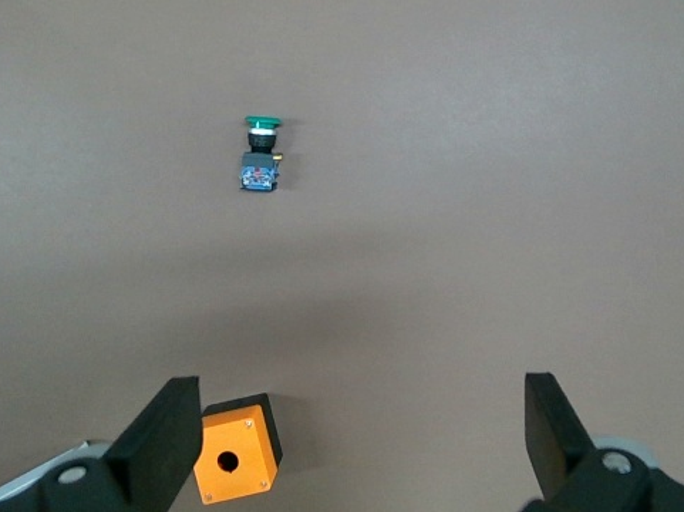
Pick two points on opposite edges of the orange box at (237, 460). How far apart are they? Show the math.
Actual size: about 9.8 cm
Edge pixels: (224, 402), (245, 495)
Apparent size = sqrt((245 - 224)^2 + (495 - 402)^2) = 95 px
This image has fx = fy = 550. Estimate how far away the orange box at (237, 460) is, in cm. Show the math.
Distance = focal length * actual size / apparent size = 550 * 9.8 / 95 = 56.7 cm
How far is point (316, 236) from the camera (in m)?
0.611
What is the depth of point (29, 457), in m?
0.621
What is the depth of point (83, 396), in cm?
61.8
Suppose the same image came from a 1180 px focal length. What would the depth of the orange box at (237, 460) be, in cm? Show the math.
Distance = focal length * actual size / apparent size = 1180 * 9.8 / 95 = 121.7 cm
